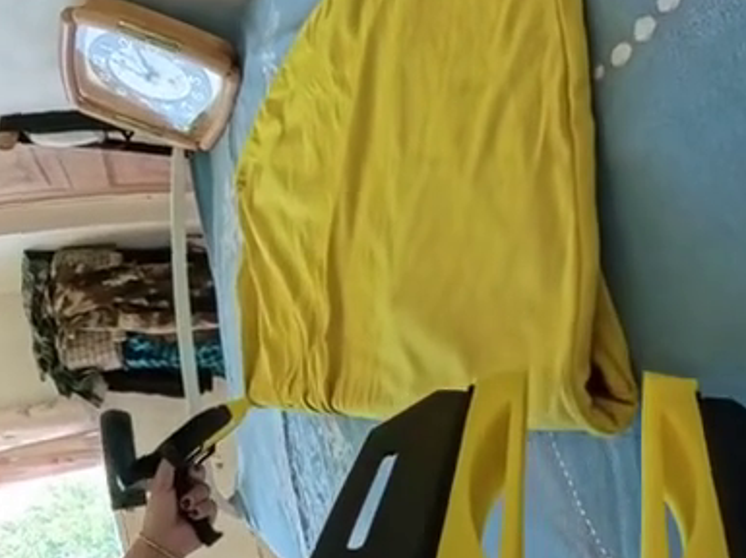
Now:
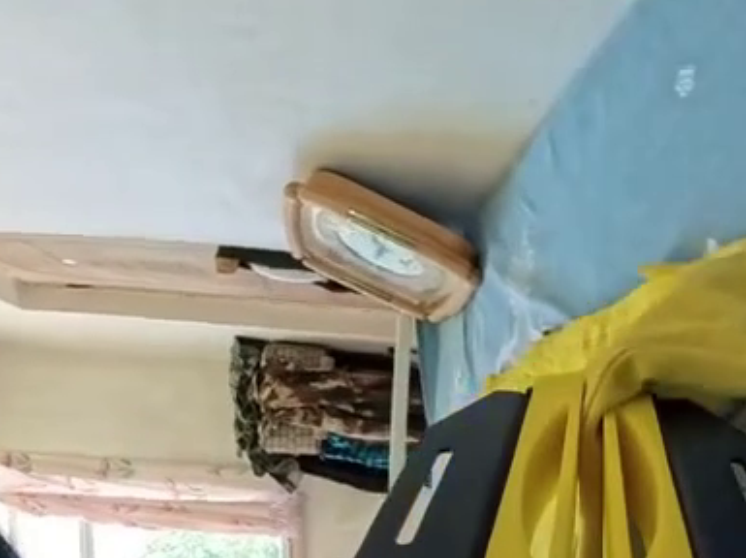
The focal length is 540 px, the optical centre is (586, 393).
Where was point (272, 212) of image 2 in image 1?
[49, 57]
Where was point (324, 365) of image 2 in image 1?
[113, 261]
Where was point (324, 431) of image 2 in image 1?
[121, 330]
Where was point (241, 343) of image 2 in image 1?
[30, 258]
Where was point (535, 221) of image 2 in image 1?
out of view
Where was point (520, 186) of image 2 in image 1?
out of view
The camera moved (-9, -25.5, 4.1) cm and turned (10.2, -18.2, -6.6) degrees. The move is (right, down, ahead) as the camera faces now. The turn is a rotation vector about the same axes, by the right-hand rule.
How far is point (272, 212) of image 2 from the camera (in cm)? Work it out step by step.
In image 1: (49, 57)
Lens distortion: too large to triangulate
Depth ≈ 103.1 cm
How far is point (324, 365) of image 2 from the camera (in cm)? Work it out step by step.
In image 1: (113, 261)
Lens distortion: too large to triangulate
Depth ≈ 244.1 cm
